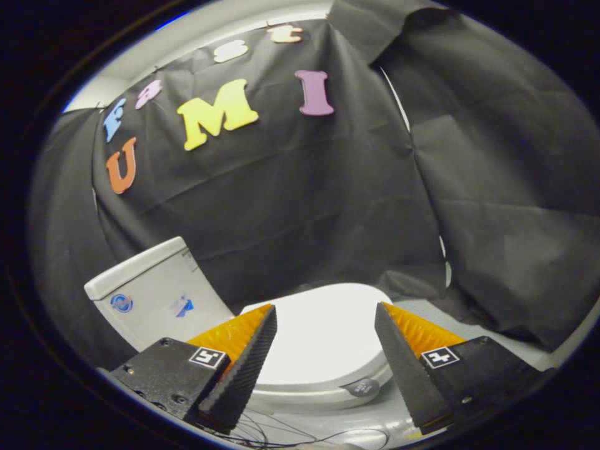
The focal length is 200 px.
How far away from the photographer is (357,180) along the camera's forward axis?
0.90 metres

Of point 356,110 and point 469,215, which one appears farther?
point 356,110

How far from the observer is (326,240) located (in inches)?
39.22

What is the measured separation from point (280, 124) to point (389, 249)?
87.7cm

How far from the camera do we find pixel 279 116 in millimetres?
801

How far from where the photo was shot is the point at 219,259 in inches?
39.89

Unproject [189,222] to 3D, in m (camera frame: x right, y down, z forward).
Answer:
(-0.588, -0.015, 0.943)

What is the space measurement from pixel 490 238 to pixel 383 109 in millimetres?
757

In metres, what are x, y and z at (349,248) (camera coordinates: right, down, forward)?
(0.248, 0.137, 0.999)

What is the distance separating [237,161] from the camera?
0.86 metres

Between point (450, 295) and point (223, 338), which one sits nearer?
point (223, 338)

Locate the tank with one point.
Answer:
[151,294]

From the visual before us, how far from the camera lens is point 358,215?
950mm

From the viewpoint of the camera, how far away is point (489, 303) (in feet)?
1.35

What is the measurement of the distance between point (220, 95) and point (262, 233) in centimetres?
85.8

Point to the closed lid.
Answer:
(318, 340)

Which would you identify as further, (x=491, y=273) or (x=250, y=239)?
(x=250, y=239)

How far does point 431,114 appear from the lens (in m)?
0.51

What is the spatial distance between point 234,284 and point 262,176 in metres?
0.69
